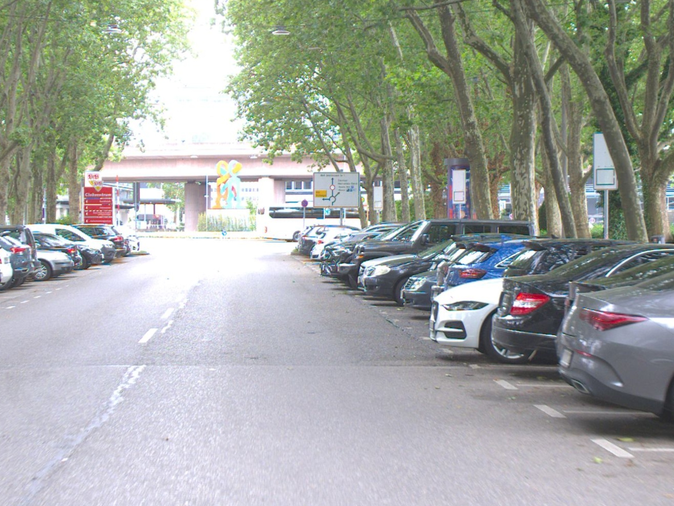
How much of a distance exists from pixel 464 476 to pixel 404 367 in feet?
28.7

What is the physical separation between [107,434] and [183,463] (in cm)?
176

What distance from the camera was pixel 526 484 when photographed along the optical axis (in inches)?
420

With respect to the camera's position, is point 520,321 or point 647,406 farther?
point 520,321

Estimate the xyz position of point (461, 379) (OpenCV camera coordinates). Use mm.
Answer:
(1274, 1288, 18057)

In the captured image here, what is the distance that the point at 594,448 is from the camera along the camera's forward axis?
1250cm

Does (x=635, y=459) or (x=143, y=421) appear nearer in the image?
(x=635, y=459)

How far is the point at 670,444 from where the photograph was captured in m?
12.9

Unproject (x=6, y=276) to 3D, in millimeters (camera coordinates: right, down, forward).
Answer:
(-7624, 551, 40408)

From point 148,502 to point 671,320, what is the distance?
15.7 ft

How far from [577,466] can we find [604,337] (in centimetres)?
181

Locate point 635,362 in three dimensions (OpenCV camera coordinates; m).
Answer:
(2.15, 0.78, 12.77)

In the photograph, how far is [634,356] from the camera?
12.8 m

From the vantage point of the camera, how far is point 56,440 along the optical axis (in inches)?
495

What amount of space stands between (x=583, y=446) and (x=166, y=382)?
5955 millimetres

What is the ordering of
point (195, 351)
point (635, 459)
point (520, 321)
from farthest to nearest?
point (195, 351) → point (520, 321) → point (635, 459)

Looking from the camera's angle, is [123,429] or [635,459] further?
[123,429]

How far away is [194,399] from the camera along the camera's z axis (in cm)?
1567

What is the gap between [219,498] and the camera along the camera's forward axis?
9919 millimetres

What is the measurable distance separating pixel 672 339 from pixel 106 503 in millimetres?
4834

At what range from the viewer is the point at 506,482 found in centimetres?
1074

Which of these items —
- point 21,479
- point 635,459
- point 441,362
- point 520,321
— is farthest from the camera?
point 441,362

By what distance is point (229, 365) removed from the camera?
64.5 ft
